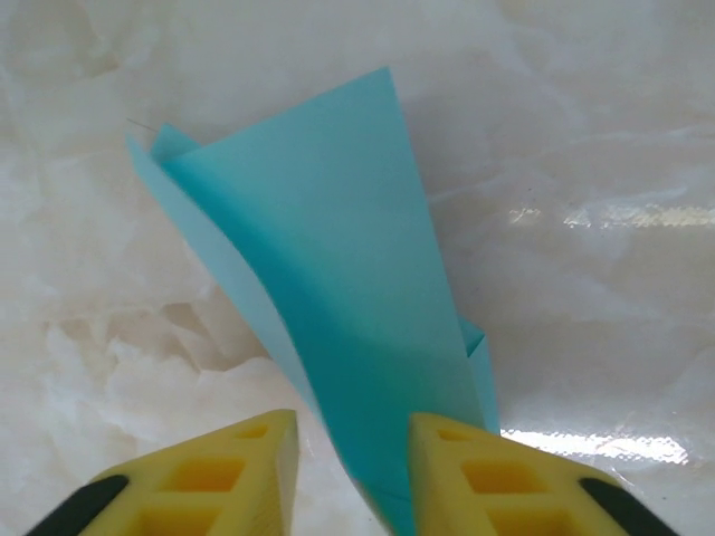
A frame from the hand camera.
estimated depth of pixel x=301, y=161:
0.10 meters
camera range to pixel x=543, y=491:
0.06 meters
est. distance pixel x=543, y=491 to pixel x=677, y=38:
0.09 meters
camera-to-pixel x=180, y=189 distance:
0.11 meters
pixel x=165, y=264 vs pixel x=677, y=38 nearer:
Pixel x=677, y=38
pixel x=148, y=146 depth estimate:
0.12 meters
depth at pixel x=85, y=284:
0.13 meters
3D dist pixel x=148, y=146 to pixel x=301, y=161:
0.05 meters
